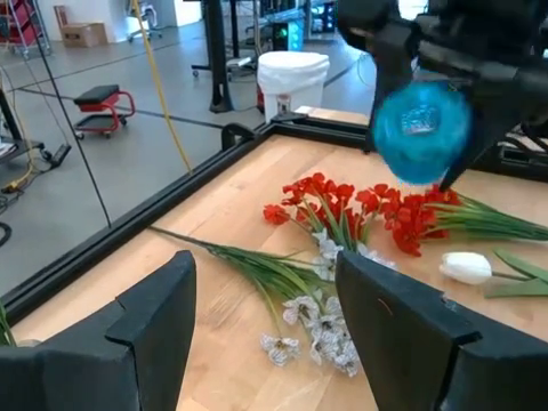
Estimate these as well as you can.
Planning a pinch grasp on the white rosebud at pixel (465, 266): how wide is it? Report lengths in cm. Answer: Something like 3.2 cm.
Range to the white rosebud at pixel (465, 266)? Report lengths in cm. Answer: Looks like 38.3 cm.
